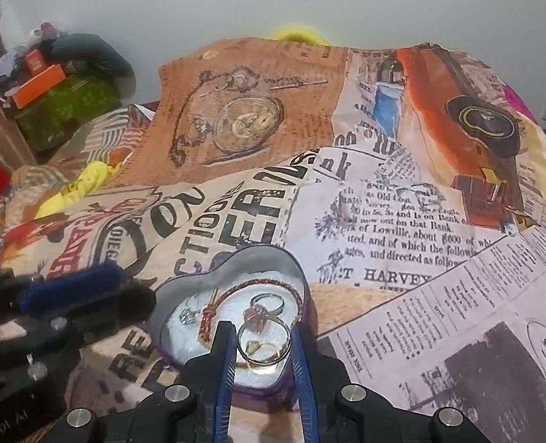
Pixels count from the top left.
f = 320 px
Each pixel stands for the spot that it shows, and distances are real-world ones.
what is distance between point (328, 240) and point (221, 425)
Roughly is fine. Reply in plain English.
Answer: Measured in 3D, the distance from point (328, 240) to point (221, 425) is 0.18 m.
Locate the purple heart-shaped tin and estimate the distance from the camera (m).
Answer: (300, 285), 0.18 m
